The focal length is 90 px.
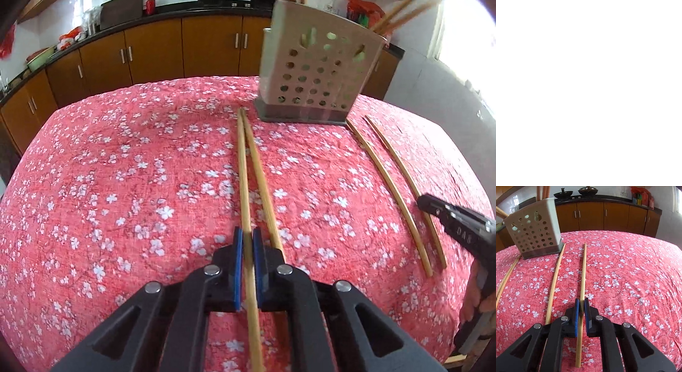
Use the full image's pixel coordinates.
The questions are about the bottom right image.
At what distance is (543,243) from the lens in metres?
0.18

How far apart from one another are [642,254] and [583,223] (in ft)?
3.89

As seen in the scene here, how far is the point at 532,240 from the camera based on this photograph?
6.65 inches

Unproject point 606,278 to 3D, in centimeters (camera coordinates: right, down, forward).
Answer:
(3.1, -0.1, 15.8)

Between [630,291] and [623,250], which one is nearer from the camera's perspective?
[630,291]

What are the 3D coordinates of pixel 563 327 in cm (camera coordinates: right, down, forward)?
(-2.0, 4.1, 6.4)

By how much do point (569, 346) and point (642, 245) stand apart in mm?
327

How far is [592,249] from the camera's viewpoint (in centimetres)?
21.7

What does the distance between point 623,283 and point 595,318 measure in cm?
10.1

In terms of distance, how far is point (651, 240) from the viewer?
287 millimetres

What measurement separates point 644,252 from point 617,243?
8.7 cm

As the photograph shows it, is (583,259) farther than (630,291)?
Yes

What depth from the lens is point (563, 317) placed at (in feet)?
0.24

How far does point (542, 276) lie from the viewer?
16.3 cm

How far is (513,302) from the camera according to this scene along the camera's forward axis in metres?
0.12

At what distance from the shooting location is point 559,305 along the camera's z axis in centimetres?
12.6

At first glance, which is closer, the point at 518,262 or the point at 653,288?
the point at 653,288
